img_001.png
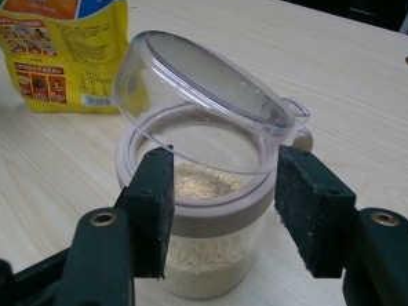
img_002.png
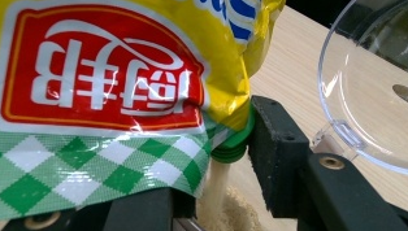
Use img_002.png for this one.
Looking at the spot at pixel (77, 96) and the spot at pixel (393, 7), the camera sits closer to the spot at pixel (77, 96).
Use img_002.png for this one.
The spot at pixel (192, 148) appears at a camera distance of 7.4 cm.
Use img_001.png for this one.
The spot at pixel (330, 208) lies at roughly 7.3 cm from the camera.
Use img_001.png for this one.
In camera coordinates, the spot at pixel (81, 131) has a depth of 28.7 cm.
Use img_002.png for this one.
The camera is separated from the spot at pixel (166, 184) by 6.6 cm.
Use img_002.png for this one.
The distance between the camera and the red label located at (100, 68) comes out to 6.4 cm.
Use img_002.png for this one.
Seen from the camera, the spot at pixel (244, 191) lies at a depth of 22.2 cm.
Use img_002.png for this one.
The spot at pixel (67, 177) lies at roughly 6.1 cm from the camera.
